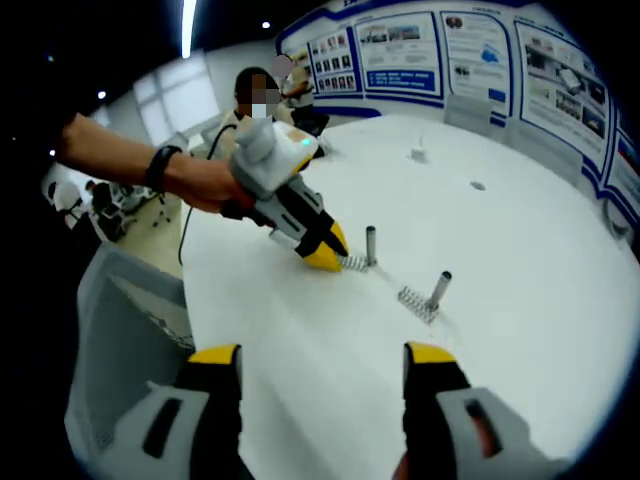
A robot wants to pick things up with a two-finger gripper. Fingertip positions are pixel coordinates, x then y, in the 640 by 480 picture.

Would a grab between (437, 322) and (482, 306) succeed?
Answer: No

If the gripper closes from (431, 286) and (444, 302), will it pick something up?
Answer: Yes

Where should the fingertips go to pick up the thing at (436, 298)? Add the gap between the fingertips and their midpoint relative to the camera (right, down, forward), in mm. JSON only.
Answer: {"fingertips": [[413, 298], [460, 288]], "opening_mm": 57, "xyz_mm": [118, 47, 190]}

